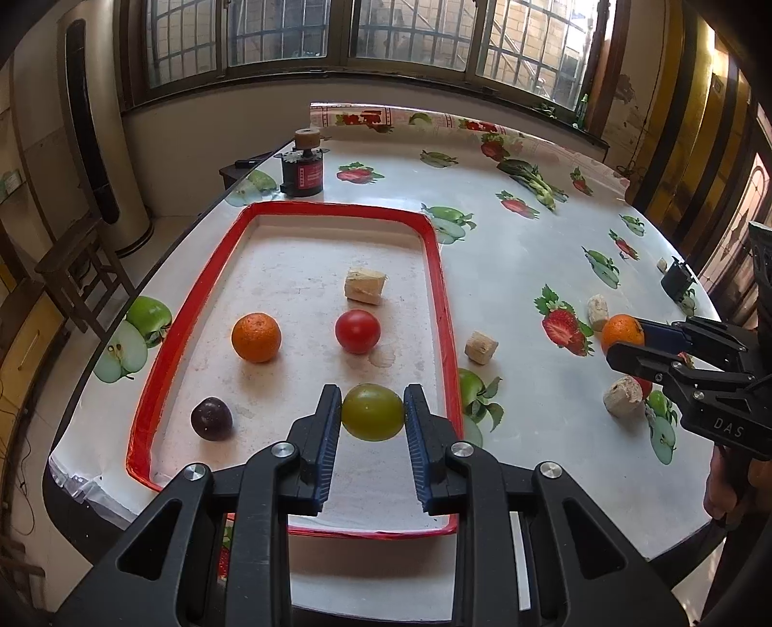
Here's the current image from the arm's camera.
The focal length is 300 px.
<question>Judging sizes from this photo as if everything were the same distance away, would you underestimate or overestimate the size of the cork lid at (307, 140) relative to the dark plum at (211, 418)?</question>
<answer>underestimate</answer>
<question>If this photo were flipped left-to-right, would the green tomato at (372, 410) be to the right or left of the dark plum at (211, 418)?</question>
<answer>left</answer>
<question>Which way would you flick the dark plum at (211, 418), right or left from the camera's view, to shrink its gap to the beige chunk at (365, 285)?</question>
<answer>right</answer>
